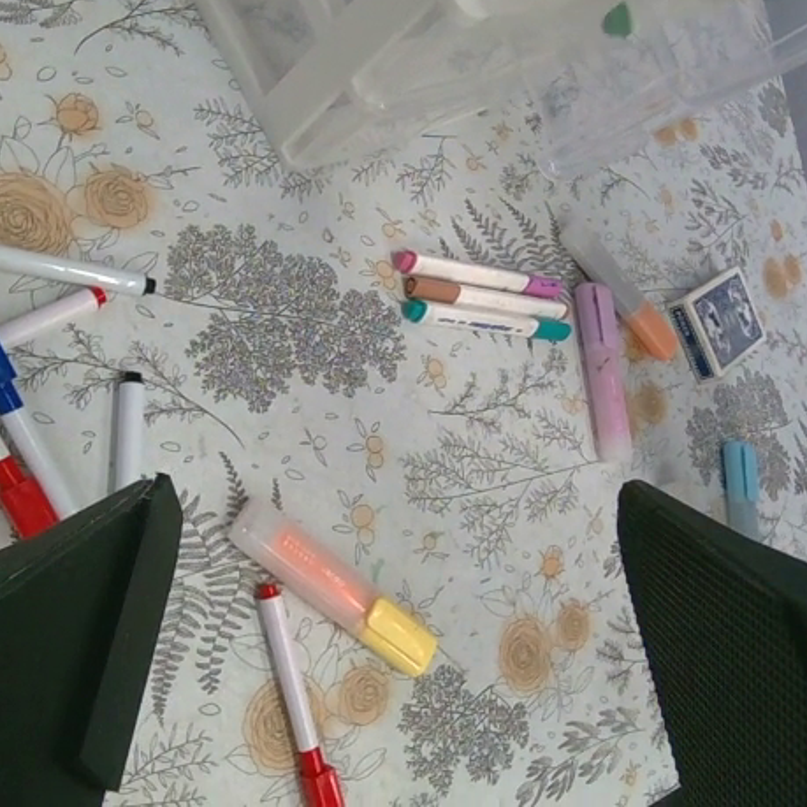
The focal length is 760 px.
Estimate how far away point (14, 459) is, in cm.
27.9
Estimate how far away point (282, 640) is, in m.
0.32
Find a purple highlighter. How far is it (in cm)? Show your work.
Position in the image: (595, 298)
Edge pixels: (593, 284), (615, 460)
Apparent size = √((615 - 593)² + (460 - 284)²) = 177 px
Actual size ≈ 11.4 cm
Distance from the camera = focal length · actual size / apparent size = 760 · 11.4 / 177 = 48.9 cm
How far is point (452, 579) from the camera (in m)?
0.40
